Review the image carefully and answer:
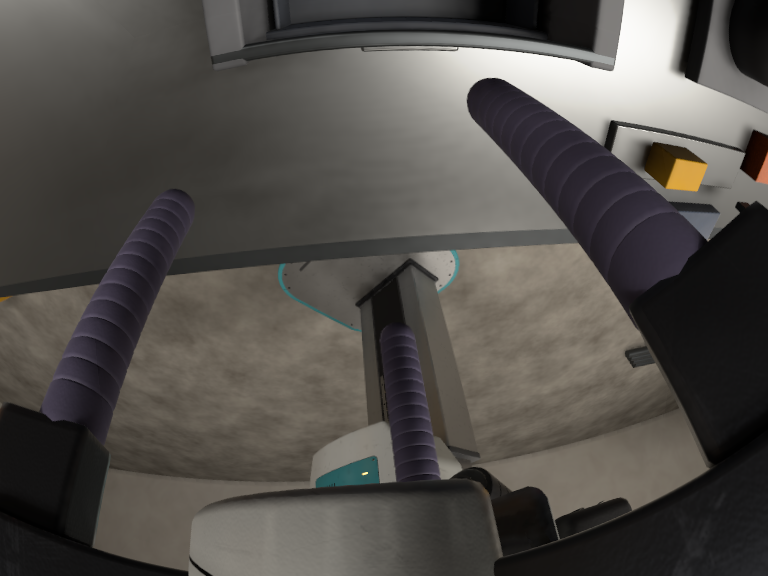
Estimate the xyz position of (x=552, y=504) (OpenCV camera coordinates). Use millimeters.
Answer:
(1761, 2262, 3127)

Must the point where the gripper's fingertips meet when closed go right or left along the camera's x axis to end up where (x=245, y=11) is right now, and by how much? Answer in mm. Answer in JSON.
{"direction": "left", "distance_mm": 49}

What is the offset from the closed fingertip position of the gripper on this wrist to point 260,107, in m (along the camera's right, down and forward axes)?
(-0.083, -0.114, 0.114)

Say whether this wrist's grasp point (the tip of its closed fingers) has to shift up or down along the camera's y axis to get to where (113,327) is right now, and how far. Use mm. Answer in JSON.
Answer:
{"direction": "down", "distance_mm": 35}

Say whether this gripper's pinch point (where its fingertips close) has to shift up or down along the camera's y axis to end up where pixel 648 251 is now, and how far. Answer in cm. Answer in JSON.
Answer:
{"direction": "down", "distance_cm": 2.1}

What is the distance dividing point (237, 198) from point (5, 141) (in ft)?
0.90

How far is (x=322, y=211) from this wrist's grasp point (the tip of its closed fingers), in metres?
0.20

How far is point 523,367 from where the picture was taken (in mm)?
2200

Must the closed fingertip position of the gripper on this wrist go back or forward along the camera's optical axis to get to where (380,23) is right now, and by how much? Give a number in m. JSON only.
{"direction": "forward", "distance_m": 0.030}

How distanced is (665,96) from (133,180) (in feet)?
1.69

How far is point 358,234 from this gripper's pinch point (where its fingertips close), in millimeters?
212

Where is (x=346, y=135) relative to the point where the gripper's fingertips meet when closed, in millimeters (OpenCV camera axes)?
(-17, -96, 140)

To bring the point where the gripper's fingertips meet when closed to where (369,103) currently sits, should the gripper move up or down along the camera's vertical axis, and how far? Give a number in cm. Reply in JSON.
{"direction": "up", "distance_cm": 11.6}

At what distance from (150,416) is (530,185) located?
295.9 centimetres

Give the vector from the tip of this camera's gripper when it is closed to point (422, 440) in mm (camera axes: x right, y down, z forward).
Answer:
(27, 84, -7)

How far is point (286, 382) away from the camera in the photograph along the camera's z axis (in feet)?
6.73

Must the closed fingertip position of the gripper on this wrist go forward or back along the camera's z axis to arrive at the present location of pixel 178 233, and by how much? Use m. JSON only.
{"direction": "back", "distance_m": 0.032}

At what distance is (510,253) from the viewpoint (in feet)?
4.98

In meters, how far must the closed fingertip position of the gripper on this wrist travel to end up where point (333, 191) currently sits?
0.19

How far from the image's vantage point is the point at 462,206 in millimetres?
336
